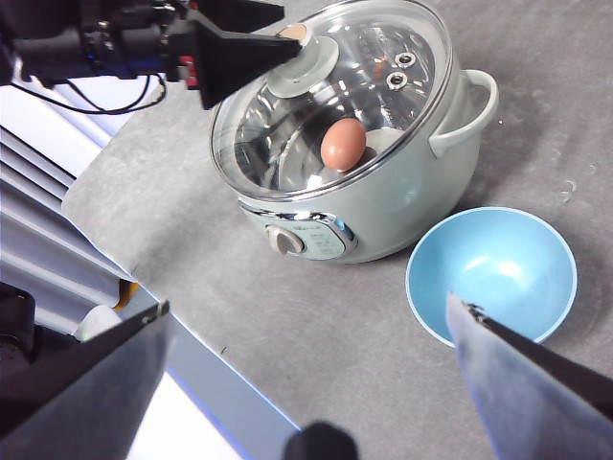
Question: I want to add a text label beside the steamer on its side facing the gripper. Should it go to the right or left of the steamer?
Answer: left

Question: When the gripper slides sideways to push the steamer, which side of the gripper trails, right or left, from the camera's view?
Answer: left

